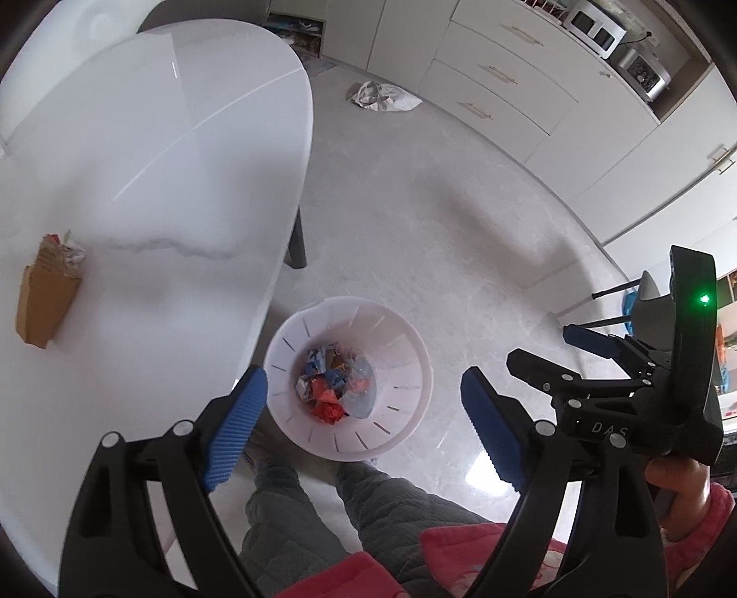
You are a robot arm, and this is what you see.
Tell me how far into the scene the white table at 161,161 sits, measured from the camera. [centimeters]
That's 19.8 centimeters.
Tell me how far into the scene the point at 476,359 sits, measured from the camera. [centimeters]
That's 99.5 centimeters.
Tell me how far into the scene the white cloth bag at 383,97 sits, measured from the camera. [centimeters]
That's 127.4 centimeters.
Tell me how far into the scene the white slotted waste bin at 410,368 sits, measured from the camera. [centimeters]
That's 45.2 centimeters.
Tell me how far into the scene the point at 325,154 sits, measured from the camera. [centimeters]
That's 114.5 centimeters.
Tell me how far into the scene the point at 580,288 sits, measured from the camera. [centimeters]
That's 124.5 centimeters.
